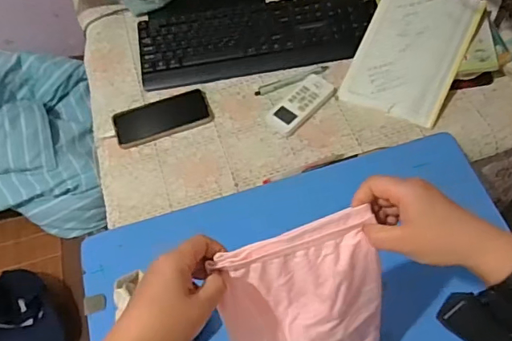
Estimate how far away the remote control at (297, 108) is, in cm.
82.0
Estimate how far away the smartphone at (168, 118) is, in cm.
81.8
